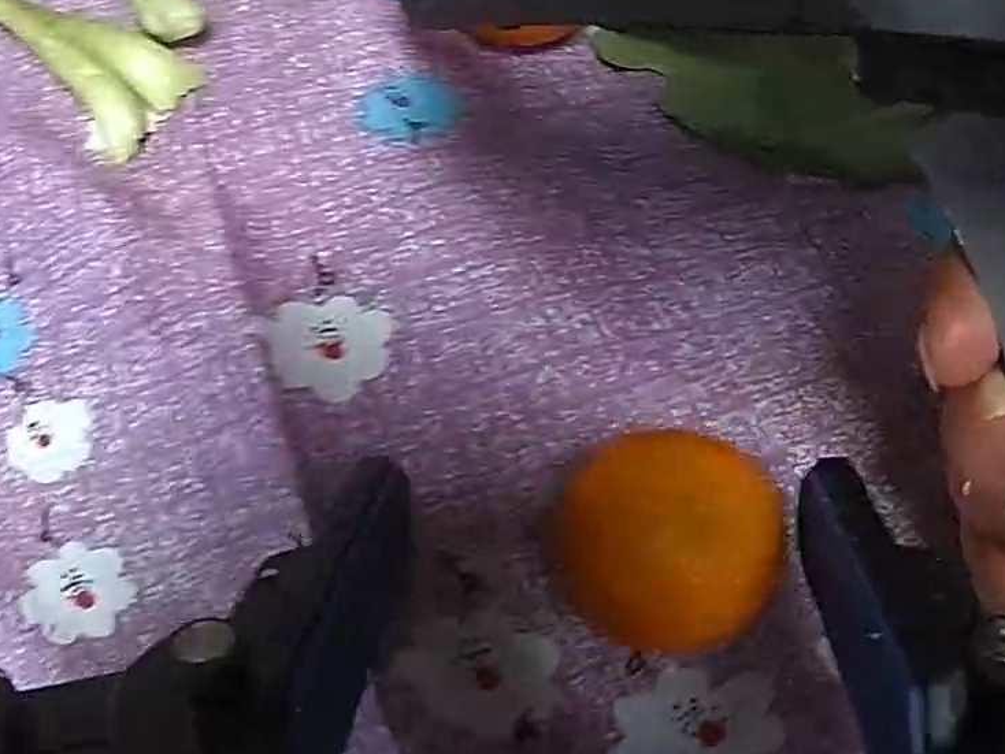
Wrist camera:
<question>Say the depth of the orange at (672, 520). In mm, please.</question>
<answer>114 millimeters</answer>
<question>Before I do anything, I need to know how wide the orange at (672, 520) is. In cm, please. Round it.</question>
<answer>3 centimeters</answer>
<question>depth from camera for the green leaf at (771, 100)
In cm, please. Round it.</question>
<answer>20 centimeters</answer>
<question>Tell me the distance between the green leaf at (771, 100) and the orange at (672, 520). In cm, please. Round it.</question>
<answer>11 centimeters</answer>
